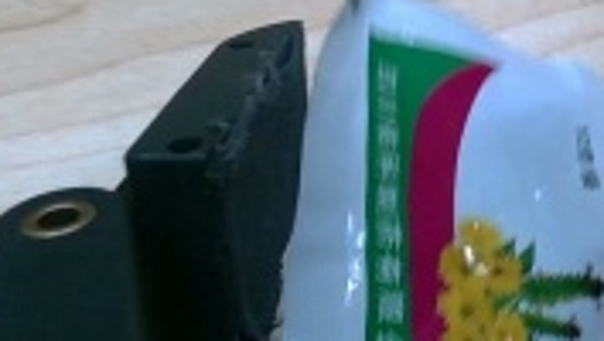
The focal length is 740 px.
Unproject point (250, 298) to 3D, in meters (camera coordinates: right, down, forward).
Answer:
(-0.005, 0.013, 0.084)

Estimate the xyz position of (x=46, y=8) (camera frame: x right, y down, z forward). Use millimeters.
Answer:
(-51, -34, 162)

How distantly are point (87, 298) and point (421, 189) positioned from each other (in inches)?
2.36

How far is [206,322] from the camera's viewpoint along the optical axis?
82 mm

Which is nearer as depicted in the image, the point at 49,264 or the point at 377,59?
the point at 49,264

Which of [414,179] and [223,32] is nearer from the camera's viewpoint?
[414,179]

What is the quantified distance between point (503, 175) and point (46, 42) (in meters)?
0.10

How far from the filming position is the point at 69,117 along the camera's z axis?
0.15m

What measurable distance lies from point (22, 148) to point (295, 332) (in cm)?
6.6

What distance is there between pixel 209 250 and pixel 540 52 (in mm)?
98

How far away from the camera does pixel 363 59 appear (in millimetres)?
121

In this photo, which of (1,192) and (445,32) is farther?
(1,192)

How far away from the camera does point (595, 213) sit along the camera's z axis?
0.383 feet

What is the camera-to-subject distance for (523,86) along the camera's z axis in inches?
4.80

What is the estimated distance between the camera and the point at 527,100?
4.75 inches

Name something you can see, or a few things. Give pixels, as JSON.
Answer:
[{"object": "sachet", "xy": [489, 250]}]

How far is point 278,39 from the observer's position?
100mm

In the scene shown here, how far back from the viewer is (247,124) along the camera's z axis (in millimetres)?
82
